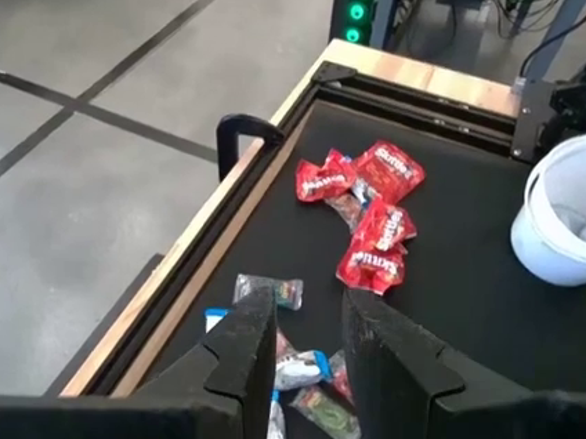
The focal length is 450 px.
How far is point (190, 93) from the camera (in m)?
2.171
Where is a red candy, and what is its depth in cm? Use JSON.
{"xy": [390, 173], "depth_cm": 60.4}
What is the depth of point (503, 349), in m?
0.472
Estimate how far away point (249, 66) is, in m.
2.313
